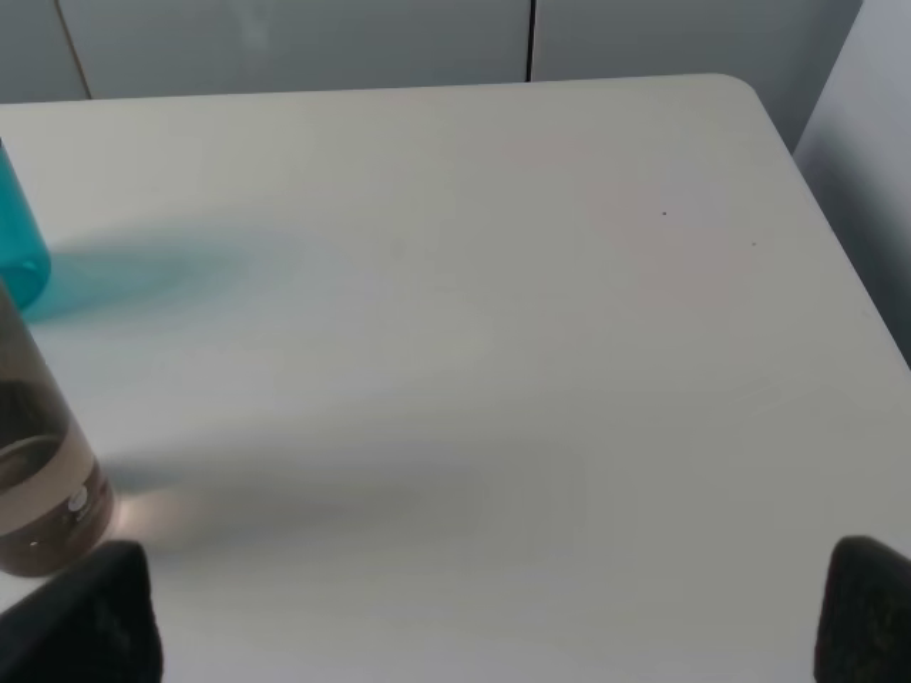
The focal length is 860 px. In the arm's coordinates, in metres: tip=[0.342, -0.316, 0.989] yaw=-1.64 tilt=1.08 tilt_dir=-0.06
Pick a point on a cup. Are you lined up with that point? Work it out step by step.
Cup: at (16, 242)
Where the gripper would land if lowered straight down: below the image
Offset right in the image ≈ -0.240 m
Offset up in the image ≈ 0.300 m
Image right, in the arm's axes = (cos(yaw), sin(yaw)) = (cos(-1.64), sin(-1.64)) = (-0.069, -0.998)
Image up, in the arm's axes = (-sin(yaw), cos(yaw)) = (0.998, -0.069)
Move = offset right · image right + offset up · image up = -0.240 · (-0.069, -0.998) + 0.300 · (0.998, -0.069) = (0.316, 0.219) m
New position = tip + move = (0.342, -0.316) + (0.316, 0.219) = (0.658, -0.097) m
Length of the move = √(0.316² + 0.219²) = 0.384 m
Lined up (within 0.02 m)? 0.384 ≥ 0.02, so no
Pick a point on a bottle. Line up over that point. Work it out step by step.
Bottle: at (37, 470)
Where the gripper would land if lowered straight down: below the image
Offset right in the image ≈ -0.164 m
Offset up in the image ≈ 0.129 m
Image right, in the arm's axes = (cos(yaw), sin(yaw)) = (cos(-1.64), sin(-1.64)) = (-0.069, -0.998)
Image up, in the arm's axes = (-sin(yaw), cos(yaw)) = (0.998, -0.069)
Move = offset right · image right + offset up · image up = -0.164 · (-0.069, -0.998) + 0.129 · (0.998, -0.069) = (0.140, 0.155) m
New position = tip + move = (0.342, -0.316) + (0.140, 0.155) = (0.482, -0.161) m
Length of the move = √(0.140² + 0.155²) = 0.209 m
Lined up before moving (within 0.02 m)? 0.209 ≥ 0.02, so no
